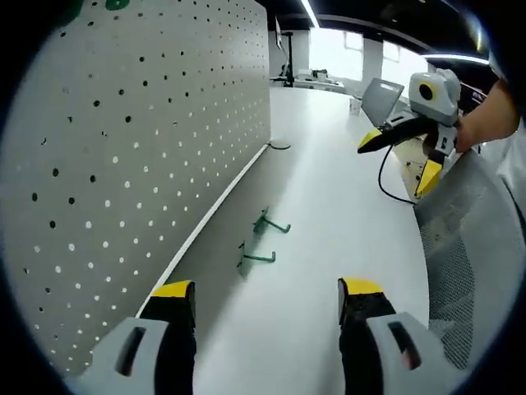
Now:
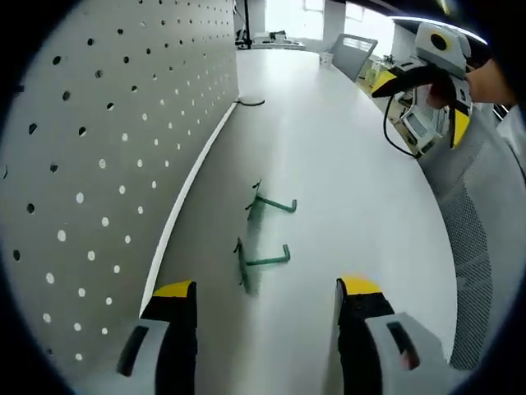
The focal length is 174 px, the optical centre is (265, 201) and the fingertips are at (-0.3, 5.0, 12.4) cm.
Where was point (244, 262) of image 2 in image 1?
[243, 254]
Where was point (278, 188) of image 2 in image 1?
[280, 214]
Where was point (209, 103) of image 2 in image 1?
[235, 138]
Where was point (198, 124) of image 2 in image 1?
[223, 156]
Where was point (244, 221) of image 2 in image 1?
[250, 231]
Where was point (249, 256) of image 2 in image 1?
[247, 252]
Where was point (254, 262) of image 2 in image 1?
[249, 256]
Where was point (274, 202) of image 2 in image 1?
[274, 223]
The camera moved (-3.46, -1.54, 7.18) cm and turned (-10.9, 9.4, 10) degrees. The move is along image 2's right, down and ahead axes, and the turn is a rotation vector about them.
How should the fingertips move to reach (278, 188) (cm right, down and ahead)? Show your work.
In image 1: (280, 214)
Lens distortion: small
Without the rotation = (280, 214) rotated by (10.9, -9.4, -10) degrees = (251, 181)
Disparity in x = 251 - 278 = -27 px
Pixels from centre = 251 - 265 = -14 px
Depth = (focal length * move right - pixels from centre * move ahead) / disparity = (174 * (-3.46) - (-14) * 7.18) / (-27) = (-602.04 - (-100.52)) / (-27) = -501.52 / (-27) = 18.6 cm
Right of the camera = (x - centre x) * depth / focal length = (278 - 265) * 18.6 / 174 = 1.4 cm
Down from the camera = (y - centre y) * depth / focal length = (188 - 201) * 18.6 / 174 = -1.4 cm
Offset = (right, down, depth) - fingertips = (1.4, -1.4, 18.6) - (-0.3, 5.0, 12.4) = (1.7, -6.4, 6.2) cm
Between the fingers? no
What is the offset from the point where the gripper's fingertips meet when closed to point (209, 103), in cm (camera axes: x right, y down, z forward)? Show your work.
In image 1: (235, 138)
Lens distortion: too large to triangulate
Depth by eye: about 20.4 cm
Right of the camera: about -7.7 cm
Down from the camera: about -13.5 cm
Offset = (right, down, depth) - fingertips = (-7.7, -13.5, 20.4) - (-0.3, 5.0, 12.4) = (-7.4, -18.5, 8.0) cm
Between the fingers? no
